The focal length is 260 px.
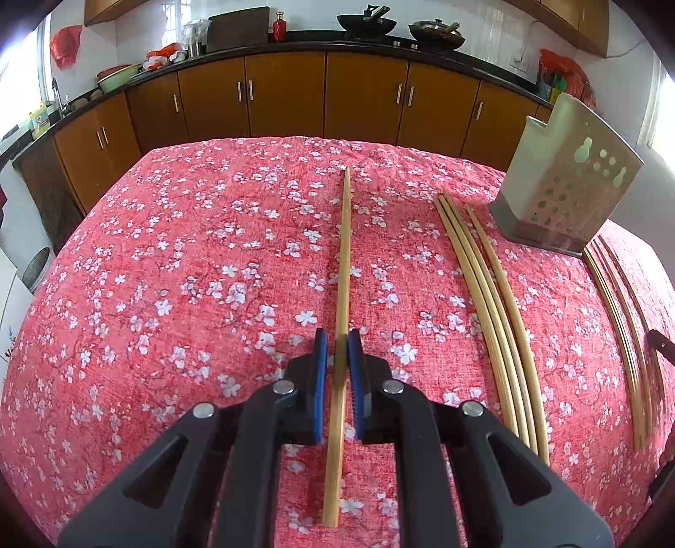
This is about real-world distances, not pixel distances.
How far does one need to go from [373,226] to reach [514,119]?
4.865 feet

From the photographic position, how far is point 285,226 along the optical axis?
18.5cm

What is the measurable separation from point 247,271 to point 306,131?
123.8 centimetres

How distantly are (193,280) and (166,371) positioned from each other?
0.06 m

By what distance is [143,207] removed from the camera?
0.20 m

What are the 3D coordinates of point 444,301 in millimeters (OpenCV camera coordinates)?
(67, 16, 151)

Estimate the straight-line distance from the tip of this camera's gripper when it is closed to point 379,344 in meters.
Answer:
0.02

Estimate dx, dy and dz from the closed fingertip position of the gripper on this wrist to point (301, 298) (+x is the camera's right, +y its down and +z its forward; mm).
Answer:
(-20, -22, 16)

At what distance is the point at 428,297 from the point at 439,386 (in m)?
0.06

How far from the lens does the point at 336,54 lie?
842mm

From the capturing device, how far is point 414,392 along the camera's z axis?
0.07 meters

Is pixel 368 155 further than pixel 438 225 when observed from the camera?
Yes

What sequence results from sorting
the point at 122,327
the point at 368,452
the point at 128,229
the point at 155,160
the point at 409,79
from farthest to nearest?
the point at 409,79 → the point at 155,160 → the point at 128,229 → the point at 122,327 → the point at 368,452

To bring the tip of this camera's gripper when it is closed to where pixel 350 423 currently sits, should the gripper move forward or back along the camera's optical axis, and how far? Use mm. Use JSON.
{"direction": "back", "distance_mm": 25}

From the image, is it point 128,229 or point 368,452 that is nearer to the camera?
point 368,452

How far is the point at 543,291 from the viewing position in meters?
0.16

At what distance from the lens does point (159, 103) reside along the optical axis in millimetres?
914

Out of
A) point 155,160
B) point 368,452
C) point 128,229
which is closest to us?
point 368,452

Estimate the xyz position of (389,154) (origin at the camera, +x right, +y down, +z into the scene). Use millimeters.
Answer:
(60, -137, 268)

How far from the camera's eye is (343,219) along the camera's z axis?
0.609 feet

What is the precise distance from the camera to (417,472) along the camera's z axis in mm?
42

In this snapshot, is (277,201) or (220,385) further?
(277,201)

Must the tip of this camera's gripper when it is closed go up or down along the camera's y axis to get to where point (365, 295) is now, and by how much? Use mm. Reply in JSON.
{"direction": "up", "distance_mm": 23}

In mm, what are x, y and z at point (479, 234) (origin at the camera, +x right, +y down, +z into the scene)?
(119, -34, 191)

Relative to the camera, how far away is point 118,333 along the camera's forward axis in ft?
0.39

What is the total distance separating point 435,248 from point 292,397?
151 millimetres

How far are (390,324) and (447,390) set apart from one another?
0.05m
